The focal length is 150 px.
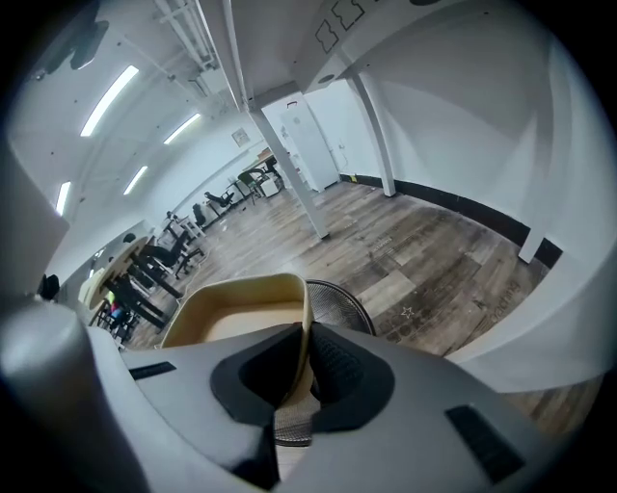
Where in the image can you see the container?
[241,302]

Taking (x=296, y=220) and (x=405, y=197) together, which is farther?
(x=296, y=220)

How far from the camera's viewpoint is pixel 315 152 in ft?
4.068

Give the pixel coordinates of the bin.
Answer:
(340, 306)

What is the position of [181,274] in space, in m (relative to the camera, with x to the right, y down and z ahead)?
(-2.227, 0.472, 2.049)

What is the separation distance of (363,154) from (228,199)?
507.2cm

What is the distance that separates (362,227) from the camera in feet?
2.284

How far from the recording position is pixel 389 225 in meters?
0.609

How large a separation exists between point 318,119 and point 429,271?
143.0cm

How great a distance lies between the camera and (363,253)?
56.9cm

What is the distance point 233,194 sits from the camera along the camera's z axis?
184.67 inches

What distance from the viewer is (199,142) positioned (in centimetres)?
355.7

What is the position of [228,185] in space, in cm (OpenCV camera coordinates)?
(-292.1, -235.9, 472.4)

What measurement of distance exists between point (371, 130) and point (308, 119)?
842 millimetres

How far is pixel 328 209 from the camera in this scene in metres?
1.046

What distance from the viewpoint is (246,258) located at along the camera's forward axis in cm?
112.4

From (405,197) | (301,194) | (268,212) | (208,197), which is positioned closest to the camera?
(301,194)

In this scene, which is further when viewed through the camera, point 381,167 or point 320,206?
point 320,206

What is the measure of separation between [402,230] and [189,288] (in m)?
2.039
